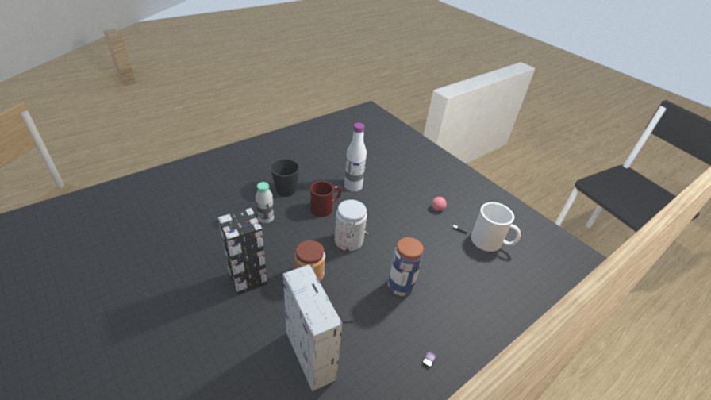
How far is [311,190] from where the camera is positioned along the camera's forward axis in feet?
3.966

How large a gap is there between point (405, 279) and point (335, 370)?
0.910ft

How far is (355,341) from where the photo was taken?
0.949m

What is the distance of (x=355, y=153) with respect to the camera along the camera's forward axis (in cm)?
126.0

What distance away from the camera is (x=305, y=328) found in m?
0.760

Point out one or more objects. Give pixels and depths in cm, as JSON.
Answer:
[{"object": "mug", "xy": [323, 202], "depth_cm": 121.1}, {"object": "jar", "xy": [350, 225], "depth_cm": 108.3}, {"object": "box", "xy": [244, 250], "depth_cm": 93.1}]

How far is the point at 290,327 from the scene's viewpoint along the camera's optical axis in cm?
89.5

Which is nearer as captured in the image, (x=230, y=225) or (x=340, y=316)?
(x=230, y=225)

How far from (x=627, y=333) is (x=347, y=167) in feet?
5.496

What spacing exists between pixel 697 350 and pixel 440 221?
5.380 feet

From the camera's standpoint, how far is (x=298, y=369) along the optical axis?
2.918 feet

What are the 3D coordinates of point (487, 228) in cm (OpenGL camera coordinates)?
(36.9, -7.9, -115.1)

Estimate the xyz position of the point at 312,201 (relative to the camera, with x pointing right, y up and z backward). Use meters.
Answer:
(-0.129, -0.006, -1.227)

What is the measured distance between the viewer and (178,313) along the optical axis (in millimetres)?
968

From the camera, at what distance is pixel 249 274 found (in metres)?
0.991

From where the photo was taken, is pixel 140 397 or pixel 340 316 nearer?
pixel 140 397

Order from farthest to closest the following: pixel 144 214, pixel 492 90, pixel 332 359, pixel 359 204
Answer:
pixel 492 90
pixel 144 214
pixel 359 204
pixel 332 359

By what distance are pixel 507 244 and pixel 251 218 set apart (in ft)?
2.378
